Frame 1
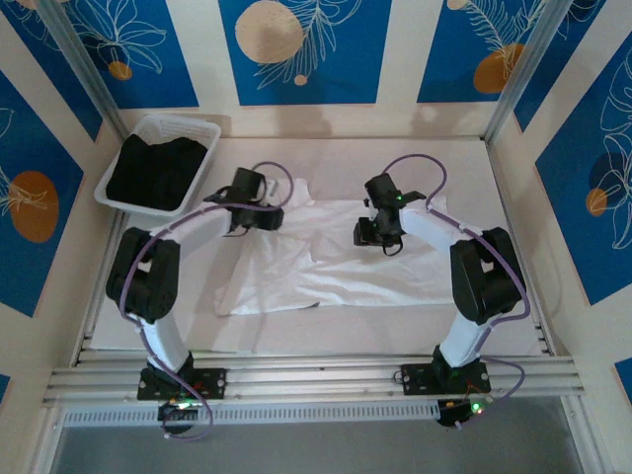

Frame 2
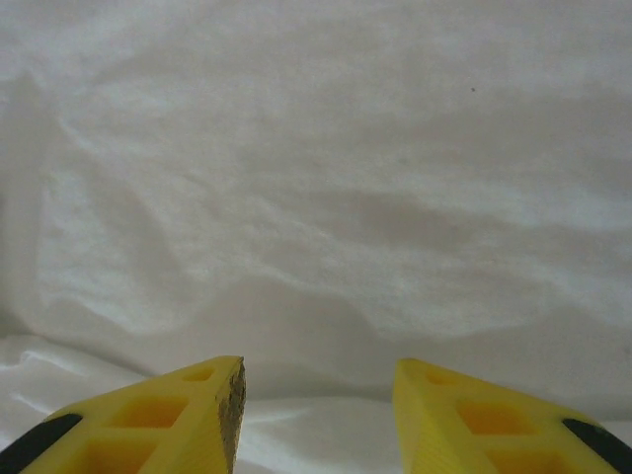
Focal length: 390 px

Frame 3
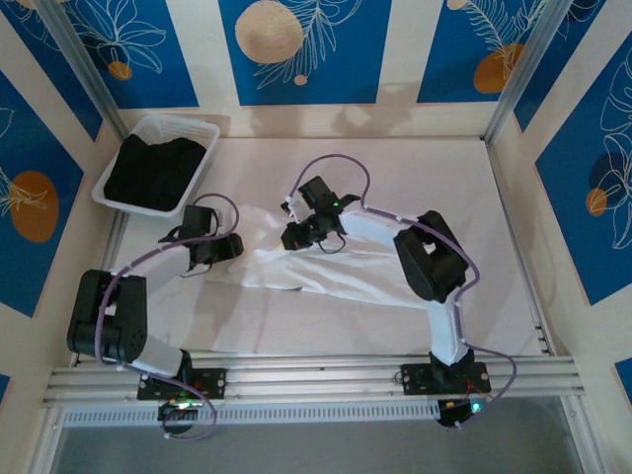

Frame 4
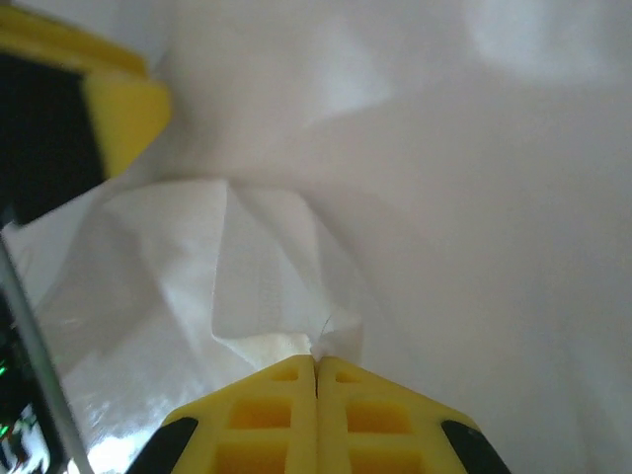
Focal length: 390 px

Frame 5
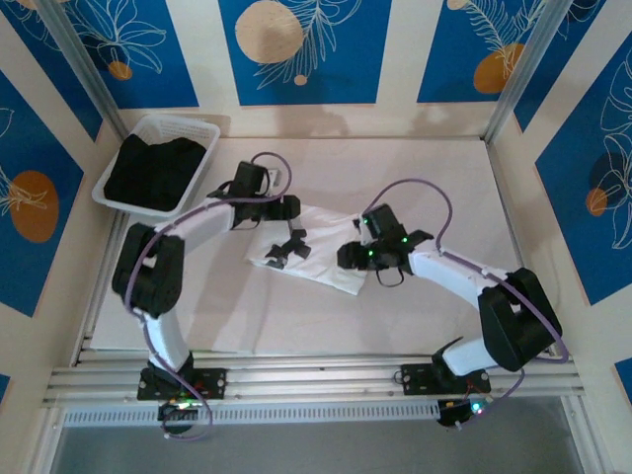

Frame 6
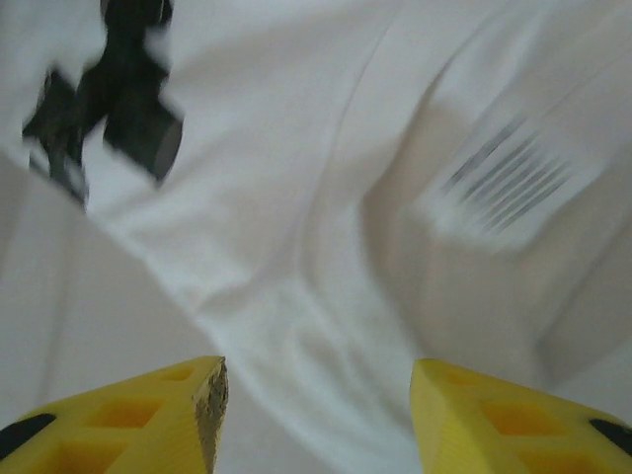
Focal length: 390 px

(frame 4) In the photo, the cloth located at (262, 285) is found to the left of the gripper.
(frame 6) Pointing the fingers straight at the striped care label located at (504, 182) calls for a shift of 62 mm to the right and 30 mm up.
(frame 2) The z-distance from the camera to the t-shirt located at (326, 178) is 128 mm.
